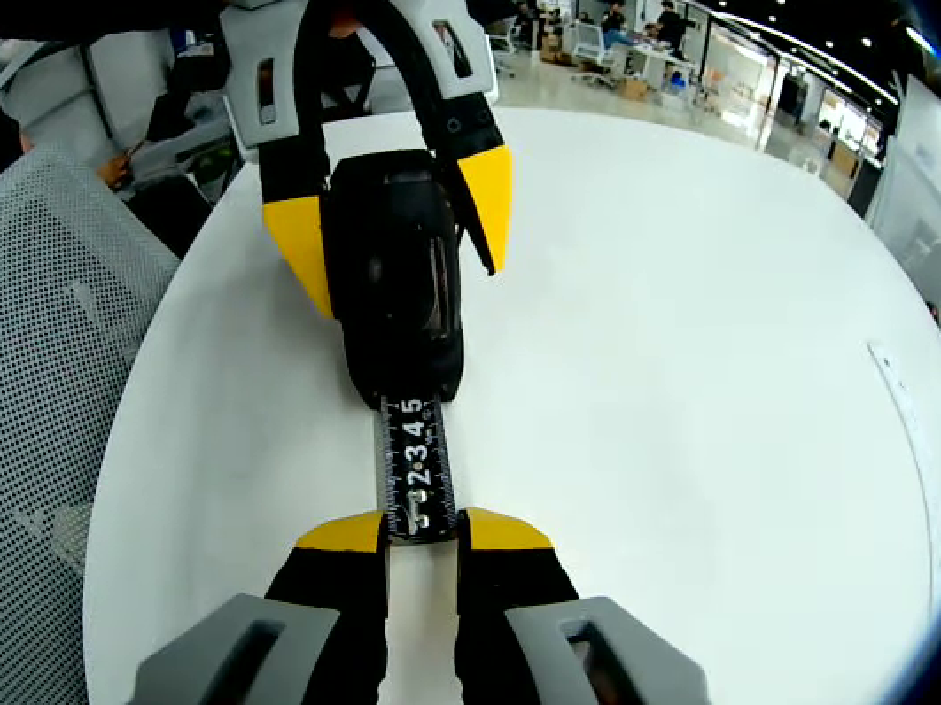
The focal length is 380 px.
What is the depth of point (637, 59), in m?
2.750
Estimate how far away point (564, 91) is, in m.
2.910
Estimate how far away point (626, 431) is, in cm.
14.2
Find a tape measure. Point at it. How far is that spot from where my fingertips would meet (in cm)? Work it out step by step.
Where the fingertips would meet: at (435, 498), depth ≈ 12.5 cm
Tape measure: at (413, 447), depth ≈ 13.2 cm
Ahead = object depth - fingertip depth = 13.2 - 12.5 = 0.7 cm
Right of the fingertips ≈ -0.8 cm
Down from the fingertips ≈ -1.8 cm
Total distance = sqrt(ahead^2 + right^2 + down^2) = sqrt(0.7^2 + (-0.8)^2 + (-1.8)^2) = 2.1 cm
